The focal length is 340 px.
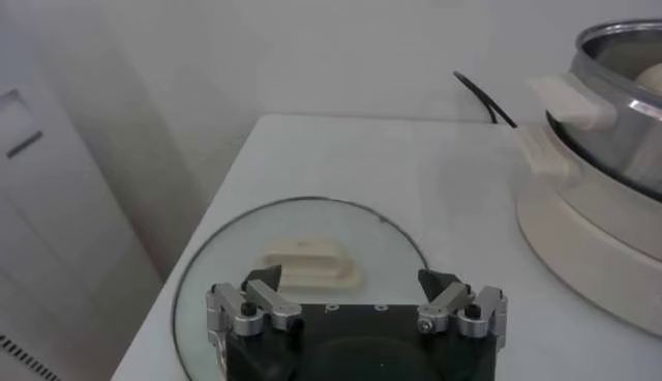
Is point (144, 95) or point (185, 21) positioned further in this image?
point (144, 95)

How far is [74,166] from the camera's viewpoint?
0.592m

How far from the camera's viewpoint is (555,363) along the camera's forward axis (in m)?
0.316

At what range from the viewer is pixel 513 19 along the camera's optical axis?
0.523m

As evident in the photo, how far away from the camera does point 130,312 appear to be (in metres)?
0.747

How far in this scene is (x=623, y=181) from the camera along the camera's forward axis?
0.288 metres

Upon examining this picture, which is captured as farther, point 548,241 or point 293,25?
point 293,25

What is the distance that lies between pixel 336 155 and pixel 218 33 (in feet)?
0.968

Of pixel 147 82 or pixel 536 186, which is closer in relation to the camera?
pixel 536 186

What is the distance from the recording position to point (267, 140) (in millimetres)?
603

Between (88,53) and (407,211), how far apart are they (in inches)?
25.44

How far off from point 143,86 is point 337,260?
0.564m

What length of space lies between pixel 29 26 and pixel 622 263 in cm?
93.6

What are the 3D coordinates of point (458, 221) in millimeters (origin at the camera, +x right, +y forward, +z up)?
(168, 454, -39)

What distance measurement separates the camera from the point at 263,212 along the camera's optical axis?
0.460 m

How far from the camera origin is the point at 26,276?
0.520 metres

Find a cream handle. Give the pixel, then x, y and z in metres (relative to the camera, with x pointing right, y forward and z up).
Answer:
(310,262), at (-0.022, 0.344, -0.071)

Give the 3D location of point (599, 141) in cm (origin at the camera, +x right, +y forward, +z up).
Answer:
(23.9, 30.2, 4.5)
